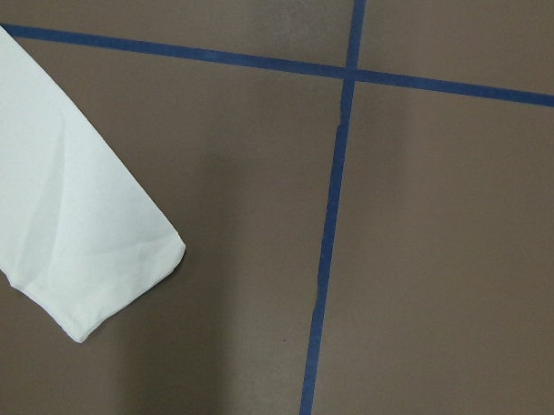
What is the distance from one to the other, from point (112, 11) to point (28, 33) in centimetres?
7.4

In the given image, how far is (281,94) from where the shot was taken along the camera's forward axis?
1.182 ft

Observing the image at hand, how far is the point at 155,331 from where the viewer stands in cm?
35.7

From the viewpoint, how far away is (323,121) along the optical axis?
0.36 m

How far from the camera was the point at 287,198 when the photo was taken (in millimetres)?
359

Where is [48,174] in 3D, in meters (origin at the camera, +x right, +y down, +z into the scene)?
(-0.194, -0.028, 0.357)

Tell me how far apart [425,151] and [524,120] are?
9.0 cm

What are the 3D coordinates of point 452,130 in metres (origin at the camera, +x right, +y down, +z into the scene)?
(0.150, -0.066, 0.361)

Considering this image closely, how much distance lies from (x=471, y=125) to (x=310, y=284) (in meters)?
0.19

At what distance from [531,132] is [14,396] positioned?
0.50 m

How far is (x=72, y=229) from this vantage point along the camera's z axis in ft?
1.17

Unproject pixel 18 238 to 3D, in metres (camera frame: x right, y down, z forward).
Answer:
(-0.220, 0.027, 0.356)

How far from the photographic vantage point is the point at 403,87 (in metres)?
0.36

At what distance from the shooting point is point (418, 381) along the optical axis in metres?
0.36

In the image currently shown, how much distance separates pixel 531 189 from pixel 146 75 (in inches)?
13.56

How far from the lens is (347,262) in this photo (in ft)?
1.18

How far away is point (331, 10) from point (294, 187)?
155 mm

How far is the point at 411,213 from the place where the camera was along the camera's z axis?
360 millimetres
